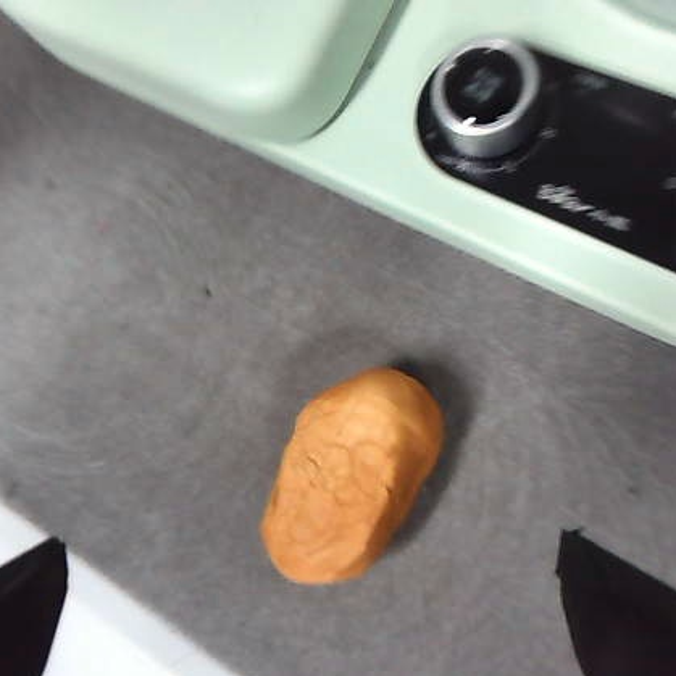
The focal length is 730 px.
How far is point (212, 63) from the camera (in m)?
0.255
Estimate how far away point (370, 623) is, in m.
0.306
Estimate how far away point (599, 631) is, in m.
0.106
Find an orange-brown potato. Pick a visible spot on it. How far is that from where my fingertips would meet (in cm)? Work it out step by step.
Where the fingertips would meet: pixel (315, 559), depth ≈ 12.3 cm
Orange-brown potato: pixel (355, 473), depth ≈ 26.6 cm
Forward = object depth − fingertip depth = 26.6 − 12.3 = 14.3 cm
Right of the fingertips ≈ 1.6 cm
Down from the fingertips ≈ 0.3 cm
Total distance = √(forward² + right² + down²) = √(14.3² + 1.6² + 0.3²) = 14.4 cm
